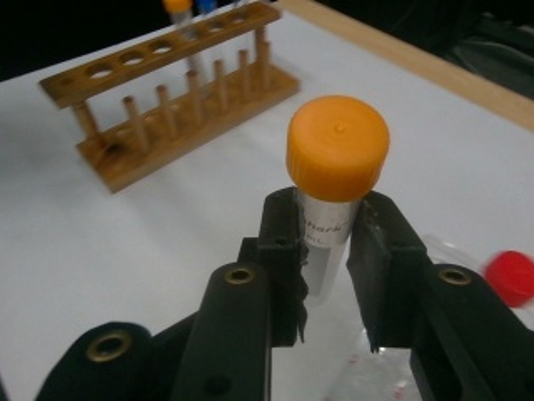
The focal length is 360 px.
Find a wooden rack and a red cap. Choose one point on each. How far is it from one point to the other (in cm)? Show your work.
Wooden rack: at (127, 151), depth ≈ 34.1 cm
Red cap: at (514, 279), depth ≈ 14.0 cm
Offset across the image ≈ 25.2 cm
Depth offset = 34.1 - 14.0 = 20.1 cm
Total distance = √(offset across the image² + depth offset²) = √(25.2² + 20.1²) = 32.2 cm
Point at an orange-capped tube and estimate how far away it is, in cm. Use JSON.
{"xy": [337, 129], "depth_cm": 5.9}
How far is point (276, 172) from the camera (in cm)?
34.8
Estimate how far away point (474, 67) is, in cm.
167.4
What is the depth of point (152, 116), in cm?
37.5
